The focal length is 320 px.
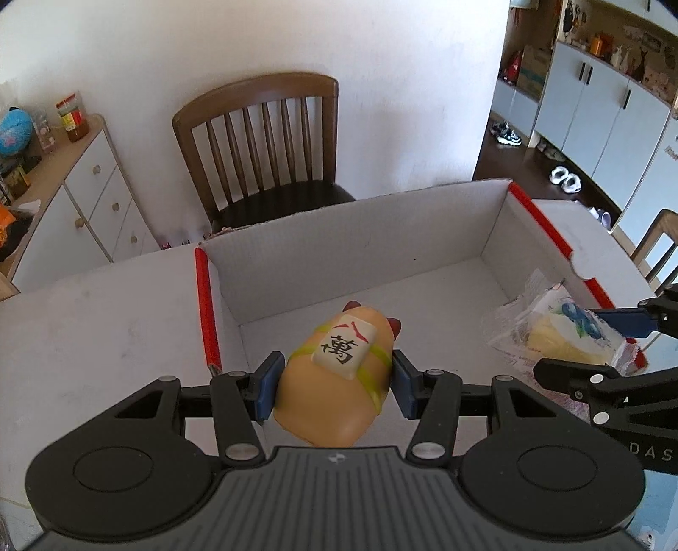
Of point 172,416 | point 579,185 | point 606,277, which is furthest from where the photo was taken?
point 579,185

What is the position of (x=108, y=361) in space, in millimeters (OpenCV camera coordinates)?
(-233, 81, 258)

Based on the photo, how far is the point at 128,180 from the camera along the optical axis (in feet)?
2.701

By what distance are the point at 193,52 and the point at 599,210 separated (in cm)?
227.4

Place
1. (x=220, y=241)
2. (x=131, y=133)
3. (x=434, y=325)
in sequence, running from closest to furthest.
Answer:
1. (x=220, y=241)
2. (x=434, y=325)
3. (x=131, y=133)

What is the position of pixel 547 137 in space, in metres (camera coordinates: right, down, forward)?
(1.571, -1.068, 1.779)

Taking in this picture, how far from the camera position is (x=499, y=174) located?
1.764m

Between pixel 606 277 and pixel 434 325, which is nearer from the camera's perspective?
pixel 434 325

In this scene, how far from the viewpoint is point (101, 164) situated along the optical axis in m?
0.645

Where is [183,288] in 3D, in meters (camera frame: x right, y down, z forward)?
(-0.162, 0.007, 0.312)

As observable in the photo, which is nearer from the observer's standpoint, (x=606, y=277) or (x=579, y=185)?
(x=606, y=277)

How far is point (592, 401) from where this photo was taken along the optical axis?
9.4cm

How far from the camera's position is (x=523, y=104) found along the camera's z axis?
1.865m

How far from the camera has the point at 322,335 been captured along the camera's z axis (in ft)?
0.430

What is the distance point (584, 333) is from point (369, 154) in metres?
0.992

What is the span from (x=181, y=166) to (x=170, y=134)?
120 mm

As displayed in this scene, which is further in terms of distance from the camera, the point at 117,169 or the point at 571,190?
the point at 571,190

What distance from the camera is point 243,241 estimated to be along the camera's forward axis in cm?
21.1

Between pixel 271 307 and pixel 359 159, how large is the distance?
34.21 inches

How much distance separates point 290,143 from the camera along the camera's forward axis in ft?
2.800

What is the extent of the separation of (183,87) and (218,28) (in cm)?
19.3

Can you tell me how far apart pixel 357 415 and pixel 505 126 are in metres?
2.630

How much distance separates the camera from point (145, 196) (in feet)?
2.921
